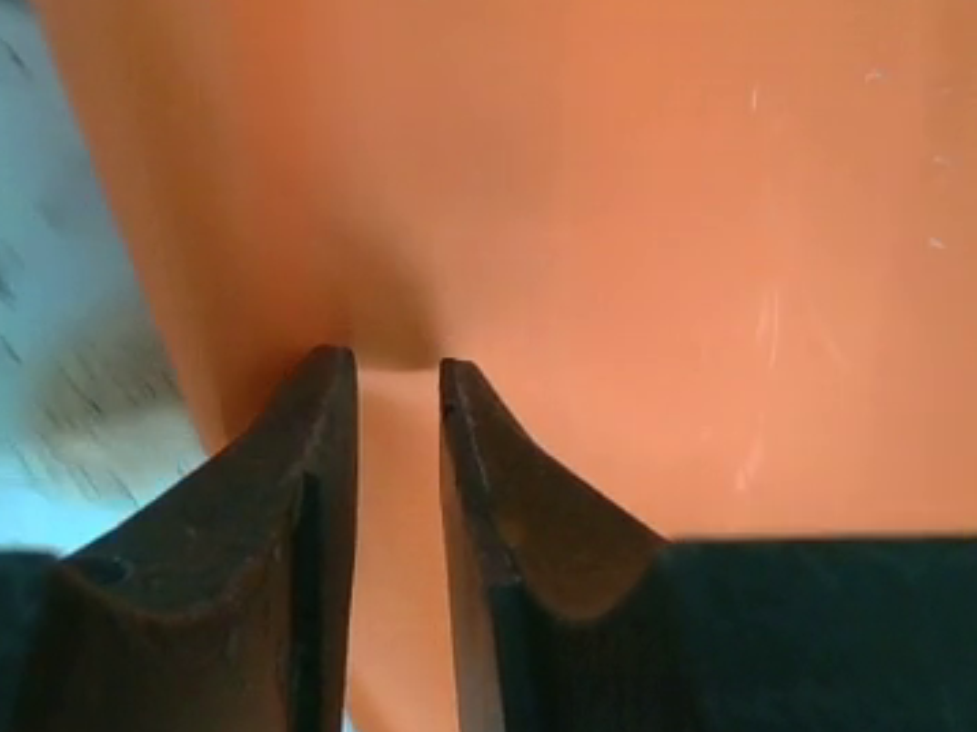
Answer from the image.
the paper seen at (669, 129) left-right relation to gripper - right
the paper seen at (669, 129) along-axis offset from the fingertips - 41 mm
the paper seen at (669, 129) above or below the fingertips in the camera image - above
